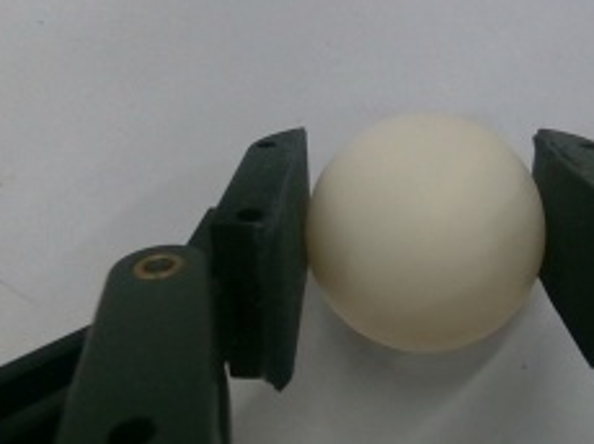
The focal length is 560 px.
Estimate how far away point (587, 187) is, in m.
0.09
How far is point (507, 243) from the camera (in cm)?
8.6
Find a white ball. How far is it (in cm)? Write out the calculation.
Location: (424, 228)
Edge pixels: (308, 233), (543, 233)
Span in the image = 543 - 308 = 235 px
Real span ≈ 3.8 cm
Distance = focal length * real span / span in the image = 560 * 3.8 / 235 = 9.1 cm
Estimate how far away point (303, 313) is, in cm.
10.9
